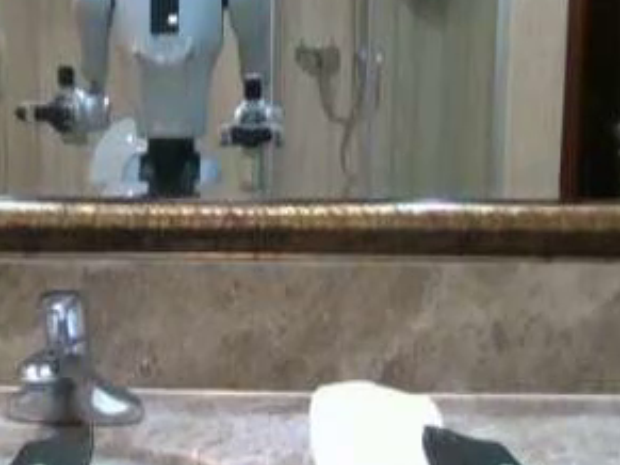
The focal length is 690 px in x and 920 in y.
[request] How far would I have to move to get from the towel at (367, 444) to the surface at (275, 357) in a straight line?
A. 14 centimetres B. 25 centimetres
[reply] B. 25 centimetres
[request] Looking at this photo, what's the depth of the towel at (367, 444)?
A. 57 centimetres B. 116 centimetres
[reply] A. 57 centimetres
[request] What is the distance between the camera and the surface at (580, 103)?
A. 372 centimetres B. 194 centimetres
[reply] B. 194 centimetres
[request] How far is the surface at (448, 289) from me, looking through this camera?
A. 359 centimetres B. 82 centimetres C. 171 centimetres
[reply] B. 82 centimetres
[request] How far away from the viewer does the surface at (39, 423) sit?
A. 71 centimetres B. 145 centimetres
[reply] A. 71 centimetres
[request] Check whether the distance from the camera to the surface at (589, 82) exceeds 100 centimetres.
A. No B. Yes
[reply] B. Yes
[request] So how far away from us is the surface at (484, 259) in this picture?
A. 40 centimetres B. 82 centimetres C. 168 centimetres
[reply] B. 82 centimetres
